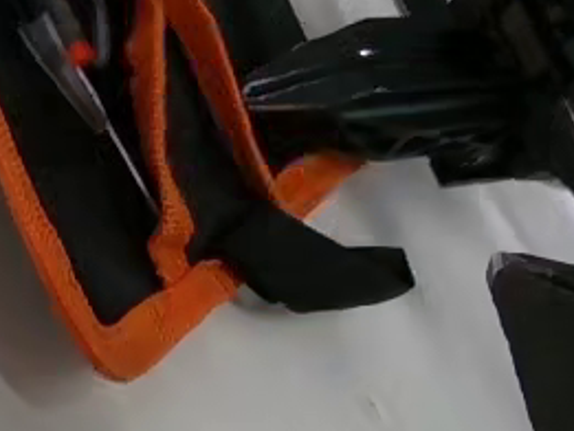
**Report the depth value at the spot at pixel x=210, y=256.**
0.174 m

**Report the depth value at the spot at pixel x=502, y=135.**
0.240 m

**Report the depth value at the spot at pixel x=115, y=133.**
0.164 m

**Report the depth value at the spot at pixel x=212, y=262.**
0.173 m

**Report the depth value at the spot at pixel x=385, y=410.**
0.209 m

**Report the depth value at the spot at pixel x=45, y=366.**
0.135 m

